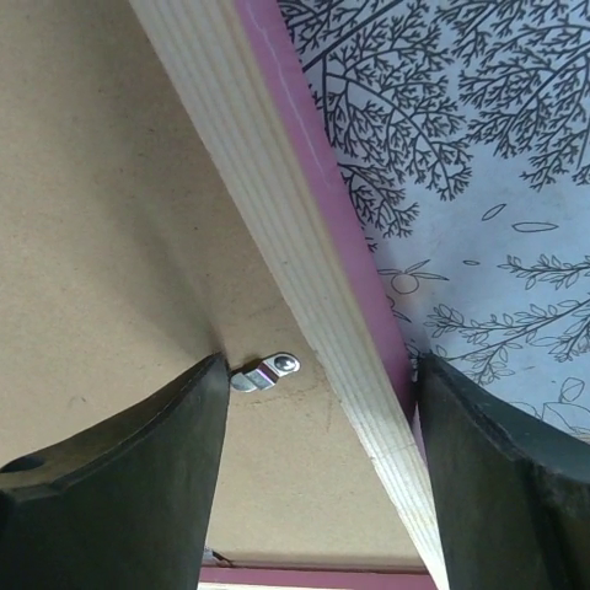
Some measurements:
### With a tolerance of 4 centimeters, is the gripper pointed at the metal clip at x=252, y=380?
yes

